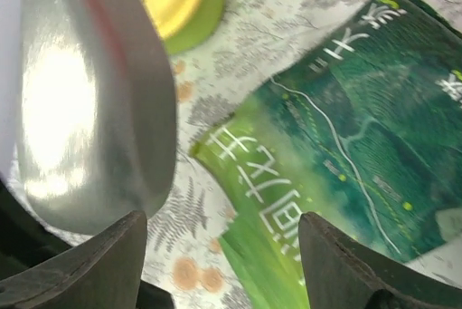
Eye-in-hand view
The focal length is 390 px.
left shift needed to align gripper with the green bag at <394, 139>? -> Nope
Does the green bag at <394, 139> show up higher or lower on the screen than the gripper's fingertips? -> Higher
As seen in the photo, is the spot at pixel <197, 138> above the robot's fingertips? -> Yep
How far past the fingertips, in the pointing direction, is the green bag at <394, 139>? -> 12.7 centimetres
